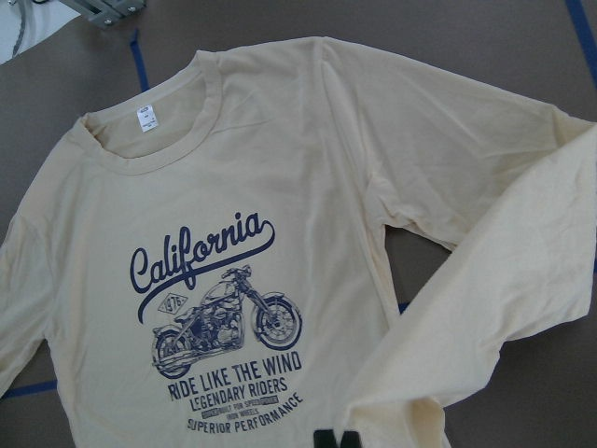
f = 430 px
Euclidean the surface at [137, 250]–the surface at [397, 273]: 27.7 cm
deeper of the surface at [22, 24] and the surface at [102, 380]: The surface at [22, 24]
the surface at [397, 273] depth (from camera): 37.7 cm
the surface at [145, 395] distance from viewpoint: 45.2 cm
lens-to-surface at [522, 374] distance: 34.6 cm
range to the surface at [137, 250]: 46.8 cm
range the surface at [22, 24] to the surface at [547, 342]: 80.1 cm
